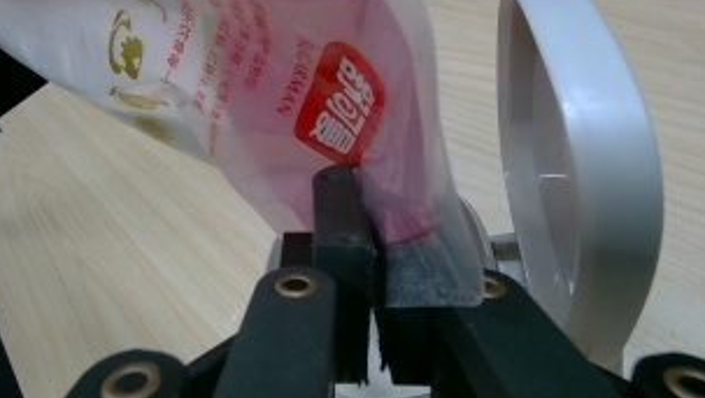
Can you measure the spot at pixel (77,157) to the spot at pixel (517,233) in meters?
Around 0.422 m.
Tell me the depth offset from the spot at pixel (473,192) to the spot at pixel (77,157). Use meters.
Around 0.147 m.
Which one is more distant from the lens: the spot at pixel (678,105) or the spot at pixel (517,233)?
The spot at pixel (678,105).
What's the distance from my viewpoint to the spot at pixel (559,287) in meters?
Around 0.138 m.
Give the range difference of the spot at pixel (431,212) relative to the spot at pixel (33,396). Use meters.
Around -0.215 m.
